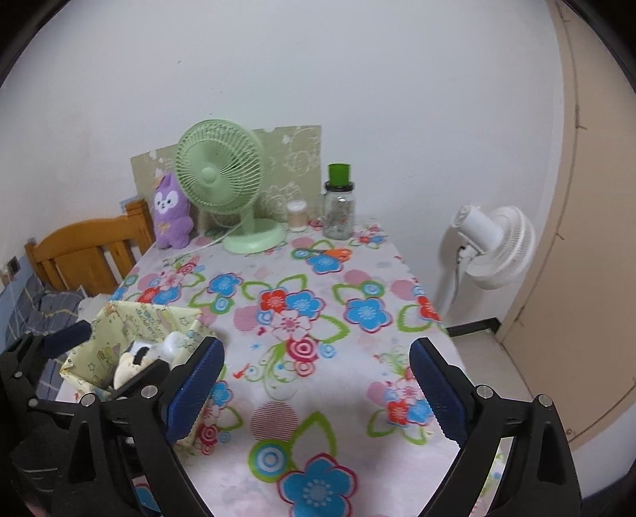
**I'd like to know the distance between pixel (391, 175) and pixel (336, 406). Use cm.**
63.5 cm

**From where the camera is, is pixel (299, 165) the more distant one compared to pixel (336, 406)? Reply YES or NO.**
YES

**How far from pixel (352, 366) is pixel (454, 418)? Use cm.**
26.9 cm

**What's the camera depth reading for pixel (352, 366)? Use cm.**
31.9 cm

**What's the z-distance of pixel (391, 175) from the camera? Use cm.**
66.5 cm

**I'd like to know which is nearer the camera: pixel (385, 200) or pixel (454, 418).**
pixel (454, 418)

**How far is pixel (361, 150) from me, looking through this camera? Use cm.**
62.0 cm

